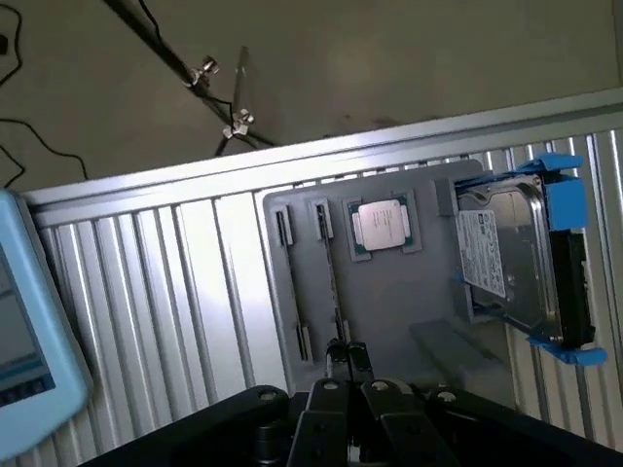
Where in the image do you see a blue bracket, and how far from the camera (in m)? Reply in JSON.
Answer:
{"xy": [567, 204], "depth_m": 0.203}

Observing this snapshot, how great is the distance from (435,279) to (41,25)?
1464 millimetres

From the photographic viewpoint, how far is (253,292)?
368 mm

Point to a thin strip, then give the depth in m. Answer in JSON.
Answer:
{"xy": [331, 282], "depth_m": 0.350}

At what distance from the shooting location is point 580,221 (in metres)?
0.20

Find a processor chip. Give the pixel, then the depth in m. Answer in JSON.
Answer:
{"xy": [382, 223], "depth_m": 0.342}

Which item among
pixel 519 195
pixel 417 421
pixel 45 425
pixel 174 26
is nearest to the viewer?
pixel 417 421

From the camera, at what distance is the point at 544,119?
361 millimetres

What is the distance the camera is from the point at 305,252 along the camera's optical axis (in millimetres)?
355

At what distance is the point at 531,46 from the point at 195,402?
1387 millimetres

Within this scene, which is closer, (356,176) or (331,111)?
(356,176)

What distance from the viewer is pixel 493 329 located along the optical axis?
35.9 cm

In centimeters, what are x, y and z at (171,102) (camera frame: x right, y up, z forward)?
(-44.0, 42.8, 120.6)

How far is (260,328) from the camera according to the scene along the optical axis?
1.211ft

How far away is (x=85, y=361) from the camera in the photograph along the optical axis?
1.142 ft

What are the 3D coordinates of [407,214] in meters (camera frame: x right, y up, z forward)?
(0.086, 0.021, 0.343)

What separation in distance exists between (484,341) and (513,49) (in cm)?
118.9

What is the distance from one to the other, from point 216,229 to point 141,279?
0.09m

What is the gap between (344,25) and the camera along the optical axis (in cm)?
119.6

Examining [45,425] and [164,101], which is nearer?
[45,425]
